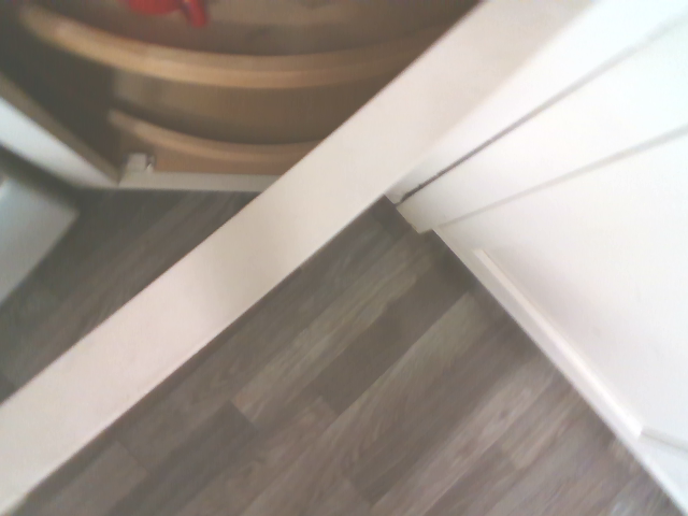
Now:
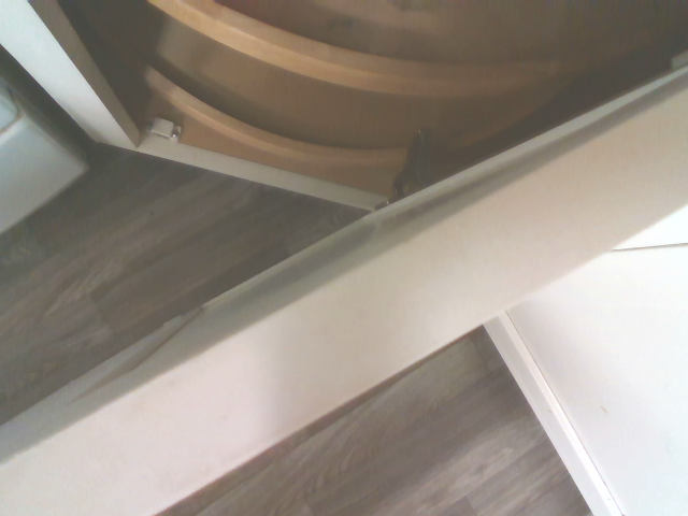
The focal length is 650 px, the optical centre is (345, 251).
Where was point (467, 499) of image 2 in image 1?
[497, 444]
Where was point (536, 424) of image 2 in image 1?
[548, 360]
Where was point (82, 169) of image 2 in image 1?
[73, 216]
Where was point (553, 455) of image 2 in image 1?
[570, 388]
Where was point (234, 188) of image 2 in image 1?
[217, 202]
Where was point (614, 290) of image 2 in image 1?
[564, 219]
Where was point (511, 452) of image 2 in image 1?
[529, 391]
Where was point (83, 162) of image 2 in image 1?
[72, 210]
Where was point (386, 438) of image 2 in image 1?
[409, 402]
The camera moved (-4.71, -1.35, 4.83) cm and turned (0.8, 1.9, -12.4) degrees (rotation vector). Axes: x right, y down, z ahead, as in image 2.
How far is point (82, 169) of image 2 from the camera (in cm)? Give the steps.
Same point in image 1: (73, 216)
Lens distortion: small
Without the rotation = (73, 216) rotated by (-0.8, -1.9, 12.4) degrees = (61, 164)
Shift in x = 61 - 82 = -21 px
Pixels from centre = 61 - 345 = -284 px
Depth = (focal length * move right - pixels from centre * move ahead) / shift = (650 * (-4.71) - (-284) * 4.83) / (-21) = (-3061.5 - (-1371.72)) / (-21) = -1689.78 / (-21) = 80.5 cm
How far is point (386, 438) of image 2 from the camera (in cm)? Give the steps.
Same point in image 1: (409, 402)
Lens distortion: small
Without the rotation = (409, 402) rotated by (-0.8, -1.9, 12.4) degrees = (353, 419)
Shift in x = 353 - 386 = -33 px
Pixels from centre = 353 - 345 = 8 px
Depth = (focal length * move right - pixels from centre * move ahead) / shift = (650 * (-4.71) - 8 * 4.83) / (-33) = (-3061.5 - 38.64) / (-33) = -3100.14 / (-33) = 93.9 cm
